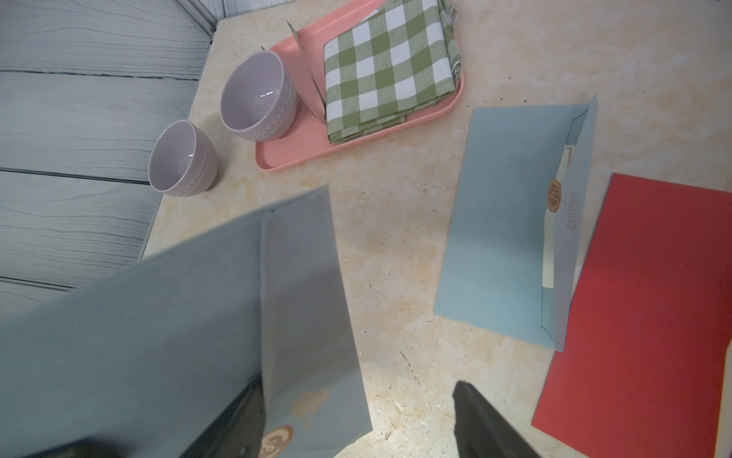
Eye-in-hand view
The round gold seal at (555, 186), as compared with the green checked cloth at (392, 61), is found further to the right in the image.
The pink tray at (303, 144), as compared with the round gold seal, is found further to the left in the image.
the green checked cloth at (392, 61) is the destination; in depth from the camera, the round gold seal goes farther
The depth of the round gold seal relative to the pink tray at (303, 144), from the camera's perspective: closer.
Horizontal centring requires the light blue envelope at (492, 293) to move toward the left.
